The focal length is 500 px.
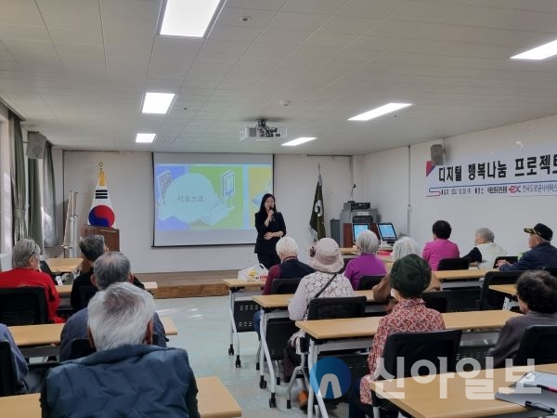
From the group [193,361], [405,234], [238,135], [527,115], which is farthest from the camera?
[405,234]

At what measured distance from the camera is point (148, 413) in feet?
4.49

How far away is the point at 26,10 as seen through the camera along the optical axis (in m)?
3.05

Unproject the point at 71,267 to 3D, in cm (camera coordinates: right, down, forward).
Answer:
(-235, 67, 570)

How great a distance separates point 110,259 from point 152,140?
6.53m

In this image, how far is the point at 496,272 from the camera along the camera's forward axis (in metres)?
4.45

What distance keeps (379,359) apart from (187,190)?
876 centimetres

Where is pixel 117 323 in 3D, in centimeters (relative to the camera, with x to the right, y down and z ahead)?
(-48, 34, 149)

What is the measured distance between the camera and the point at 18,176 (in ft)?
21.1

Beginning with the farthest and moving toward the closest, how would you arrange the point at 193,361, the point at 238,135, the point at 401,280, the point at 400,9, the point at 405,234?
the point at 405,234 > the point at 238,135 > the point at 193,361 > the point at 400,9 > the point at 401,280

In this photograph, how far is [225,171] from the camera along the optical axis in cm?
1088

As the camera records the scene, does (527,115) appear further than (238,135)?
No

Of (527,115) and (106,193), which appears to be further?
(106,193)

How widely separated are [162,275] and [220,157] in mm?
2772

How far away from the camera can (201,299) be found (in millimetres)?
8117

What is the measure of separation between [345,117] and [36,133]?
4715mm

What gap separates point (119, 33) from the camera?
3445 millimetres

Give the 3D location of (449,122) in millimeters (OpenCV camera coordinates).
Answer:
(2421, -1227, 7078)

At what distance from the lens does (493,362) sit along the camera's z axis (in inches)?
96.8

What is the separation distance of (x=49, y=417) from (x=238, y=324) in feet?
11.8

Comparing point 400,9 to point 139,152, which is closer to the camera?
point 400,9

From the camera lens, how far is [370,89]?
5.15 meters

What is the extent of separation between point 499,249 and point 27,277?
5046mm
